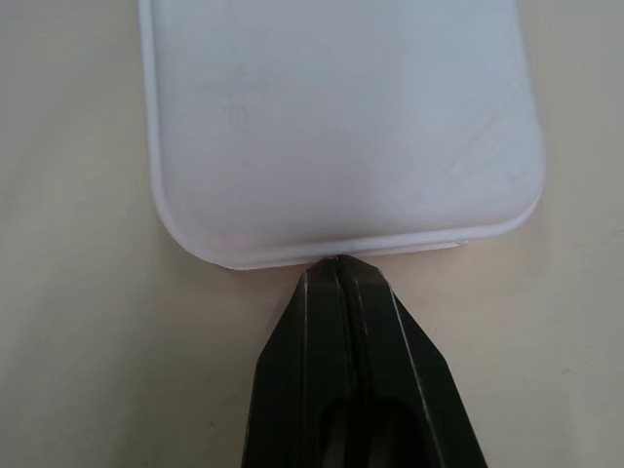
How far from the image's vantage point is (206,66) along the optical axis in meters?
0.092

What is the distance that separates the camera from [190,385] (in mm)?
89

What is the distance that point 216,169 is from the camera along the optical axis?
0.289ft

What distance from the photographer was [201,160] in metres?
0.088

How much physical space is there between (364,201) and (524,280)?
0.162 ft

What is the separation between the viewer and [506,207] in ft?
0.314

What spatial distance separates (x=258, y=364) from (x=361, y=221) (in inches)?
1.57

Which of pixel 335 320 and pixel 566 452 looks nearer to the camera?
pixel 335 320

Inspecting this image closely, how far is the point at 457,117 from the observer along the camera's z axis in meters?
0.097

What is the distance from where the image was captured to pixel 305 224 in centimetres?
8.7

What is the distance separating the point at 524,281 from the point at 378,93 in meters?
0.062

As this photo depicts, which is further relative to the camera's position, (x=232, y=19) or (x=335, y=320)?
(x=232, y=19)

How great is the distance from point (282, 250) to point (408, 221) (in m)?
0.030

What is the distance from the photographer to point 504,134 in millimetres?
102

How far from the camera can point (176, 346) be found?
0.303ft

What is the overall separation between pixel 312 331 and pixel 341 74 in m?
0.066

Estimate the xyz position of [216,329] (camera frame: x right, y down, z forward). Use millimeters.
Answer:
(-22, 23, 93)

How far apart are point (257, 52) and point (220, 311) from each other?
0.212ft

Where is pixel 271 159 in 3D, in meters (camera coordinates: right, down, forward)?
(-0.008, -0.017, 0.090)

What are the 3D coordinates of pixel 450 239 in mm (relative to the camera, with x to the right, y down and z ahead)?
(34, 1, 90)
